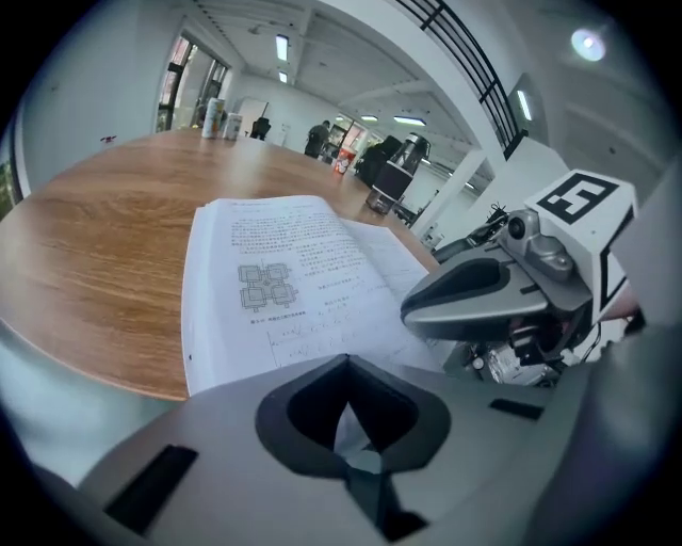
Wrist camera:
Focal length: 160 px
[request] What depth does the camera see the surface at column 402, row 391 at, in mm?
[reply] 58 mm
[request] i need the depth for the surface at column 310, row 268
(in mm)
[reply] 151 mm
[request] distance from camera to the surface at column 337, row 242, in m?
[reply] 0.180 m
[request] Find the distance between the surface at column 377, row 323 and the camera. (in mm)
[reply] 137 mm
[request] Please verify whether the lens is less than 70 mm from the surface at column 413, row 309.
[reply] no
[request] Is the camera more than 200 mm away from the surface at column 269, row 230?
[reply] no
